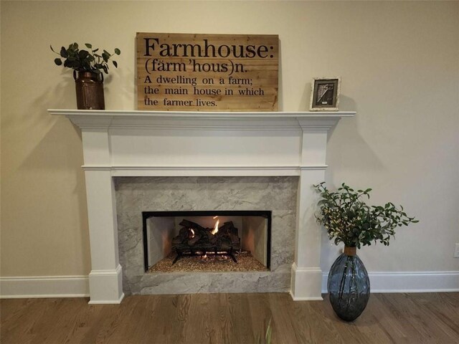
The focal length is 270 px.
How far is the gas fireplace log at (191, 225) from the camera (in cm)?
235.5
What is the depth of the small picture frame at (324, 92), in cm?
184.7
